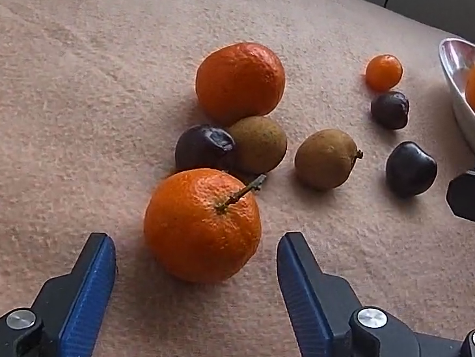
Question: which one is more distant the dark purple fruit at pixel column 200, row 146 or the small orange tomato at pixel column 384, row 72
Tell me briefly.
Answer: My answer is the small orange tomato.

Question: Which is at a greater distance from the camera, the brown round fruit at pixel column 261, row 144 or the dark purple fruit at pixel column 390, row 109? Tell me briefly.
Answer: That would be the dark purple fruit.

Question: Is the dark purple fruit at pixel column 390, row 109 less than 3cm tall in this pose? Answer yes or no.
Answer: Yes

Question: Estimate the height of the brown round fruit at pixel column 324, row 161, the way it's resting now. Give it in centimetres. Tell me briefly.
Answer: I'd say 2.0cm.

